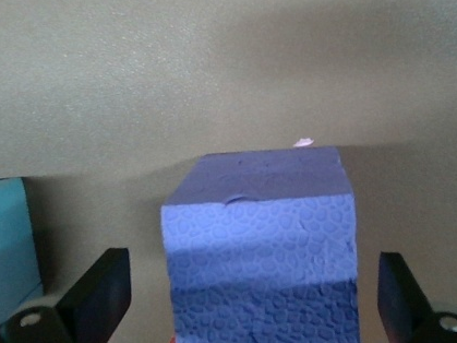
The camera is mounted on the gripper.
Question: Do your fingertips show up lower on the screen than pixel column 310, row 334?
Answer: no

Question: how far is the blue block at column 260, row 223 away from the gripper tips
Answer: 4.8 cm

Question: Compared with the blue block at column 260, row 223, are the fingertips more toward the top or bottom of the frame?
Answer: bottom

